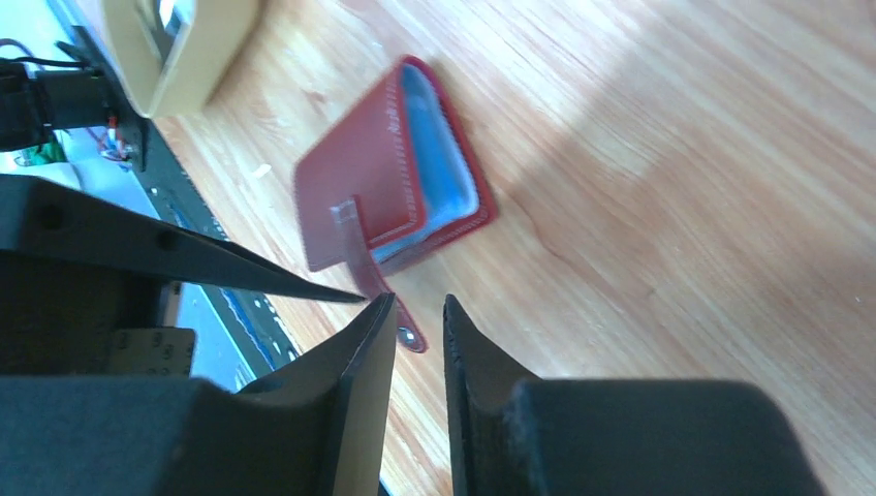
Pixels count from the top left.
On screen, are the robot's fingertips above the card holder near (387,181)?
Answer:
Nope
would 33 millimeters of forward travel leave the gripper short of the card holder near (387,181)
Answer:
Yep
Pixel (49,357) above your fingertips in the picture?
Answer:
Nope
